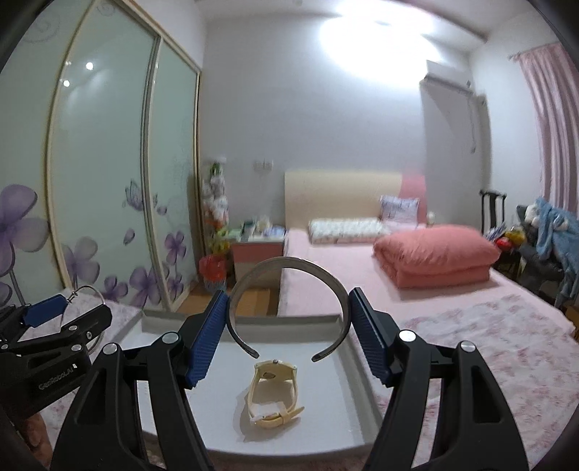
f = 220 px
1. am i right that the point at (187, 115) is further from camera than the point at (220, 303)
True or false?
true
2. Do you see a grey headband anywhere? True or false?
true
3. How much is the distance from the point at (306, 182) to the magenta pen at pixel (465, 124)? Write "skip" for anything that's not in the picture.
skip
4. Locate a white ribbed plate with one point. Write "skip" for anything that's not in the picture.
skip
